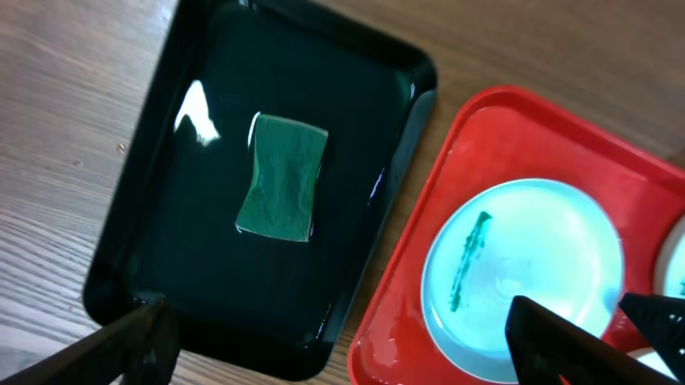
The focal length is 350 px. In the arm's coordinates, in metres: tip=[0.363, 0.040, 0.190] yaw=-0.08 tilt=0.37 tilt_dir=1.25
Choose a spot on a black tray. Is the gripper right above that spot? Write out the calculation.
Black tray: pixel (286, 62)
Where the gripper would land: (319, 211)
Error right in the image ≈ -0.028 m
Error up in the image ≈ 0.120 m
Image right, in the arm's axes = (cos(yaw), sin(yaw)) = (cos(-0.08), sin(-0.08)) = (0.997, -0.080)
Image up, in the arm's axes = (-sin(yaw), cos(yaw)) = (0.080, 0.997)
Move = error right · image right + error up · image up = -0.028 · (0.997, -0.080) + 0.120 · (0.080, 0.997) = (-0.018, 0.122) m
Goal = tip + move = (0.363, 0.040) + (-0.018, 0.122) = (0.345, 0.162) m
Length of the move = √((-0.018)² + 0.122²) = 0.123 m
Lined up (within 0.02 m)? 0.123 ≥ 0.02, so no
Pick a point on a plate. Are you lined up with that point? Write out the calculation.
Plate: pixel (527, 244)
Where the gripper would land: (319, 211)
Error right in the image ≈ 0.187 m
Error up in the image ≈ -0.031 m
Image right, in the arm's axes = (cos(yaw), sin(yaw)) = (cos(-0.08), sin(-0.08)) = (0.997, -0.080)
Image up, in the arm's axes = (-sin(yaw), cos(yaw)) = (0.080, 0.997)
Move = error right · image right + error up · image up = 0.187 · (0.997, -0.080) + (-0.031) · (0.080, 0.997) = (0.184, -0.046) m
Goal = tip + move = (0.363, 0.040) + (0.184, -0.046) = (0.547, -0.006) m
Length of the move = √(0.184² + (-0.046)²) = 0.190 m
Lined up (within 0.02 m)? 0.190 ≥ 0.02, so no
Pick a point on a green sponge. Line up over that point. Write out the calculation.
Green sponge: pixel (274, 215)
Where the gripper would land: (319, 211)
Error right in the image ≈ -0.035 m
Error up in the image ≈ 0.001 m
Image right, in the arm's axes = (cos(yaw), sin(yaw)) = (cos(-0.08), sin(-0.08)) = (0.997, -0.080)
Image up, in the arm's axes = (-sin(yaw), cos(yaw)) = (0.080, 0.997)
Move = error right · image right + error up · image up = -0.035 · (0.997, -0.080) + 0.001 · (0.080, 0.997) = (-0.035, 0.004) m
Goal = tip + move = (0.363, 0.040) + (-0.035, 0.004) = (0.328, 0.044) m
Length of the move = √((-0.035)² + 0.004²) = 0.035 m
Lined up before moving (within 0.02 m)? 0.035 ≥ 0.02, so no
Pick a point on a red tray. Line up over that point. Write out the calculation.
Red tray: pixel (517, 139)
Where the gripper would land: (319, 211)
Error right in the image ≈ 0.172 m
Error up in the image ≈ 0.063 m
Image right, in the arm's axes = (cos(yaw), sin(yaw)) = (cos(-0.08), sin(-0.08)) = (0.997, -0.080)
Image up, in the arm's axes = (-sin(yaw), cos(yaw)) = (0.080, 0.997)
Move = error right · image right + error up · image up = 0.172 · (0.997, -0.080) + 0.063 · (0.080, 0.997) = (0.177, 0.049) m
Goal = tip + move = (0.363, 0.040) + (0.177, 0.049) = (0.540, 0.089) m
Length of the move = √(0.177² + 0.049²) = 0.184 m
Lined up before moving (within 0.02 m)? 0.184 ≥ 0.02, so no
